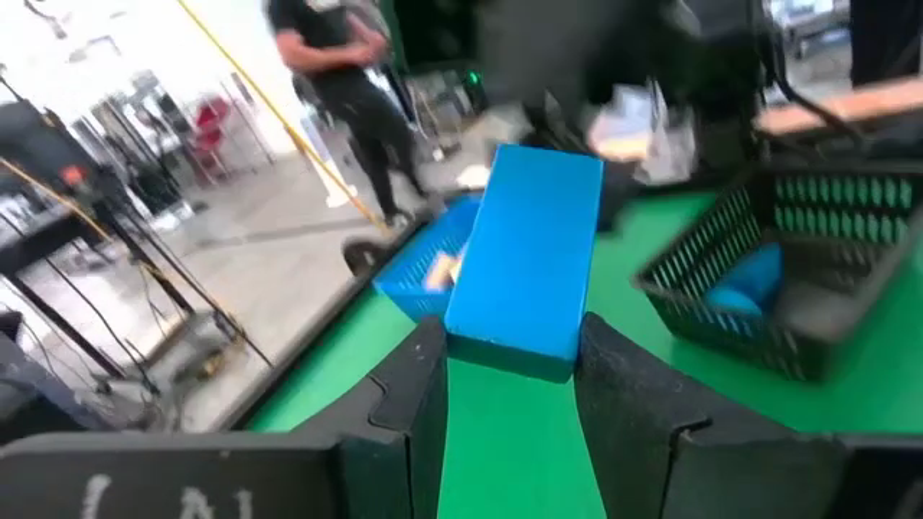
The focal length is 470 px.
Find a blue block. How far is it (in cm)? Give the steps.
Position in the image: (514, 315)
Edge pixels: (467, 250), (588, 271)
Apparent span = sqrt((588 - 467)^2 + (271 - 250)^2) = 123 px
Real span ≈ 3.0 cm
Depth = focal length * real span / apparent span = 470 * 3.0 / 123 = 11.5 cm
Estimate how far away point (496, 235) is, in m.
0.119
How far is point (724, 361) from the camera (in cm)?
27.8
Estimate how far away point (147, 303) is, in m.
3.010
